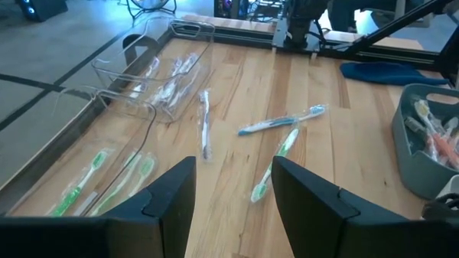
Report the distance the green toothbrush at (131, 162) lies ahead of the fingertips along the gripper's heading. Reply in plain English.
Approx. 26 cm.
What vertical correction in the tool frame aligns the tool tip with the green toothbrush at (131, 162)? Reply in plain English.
You'd move 14 cm down.
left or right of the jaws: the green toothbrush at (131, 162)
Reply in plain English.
Hmm, left.
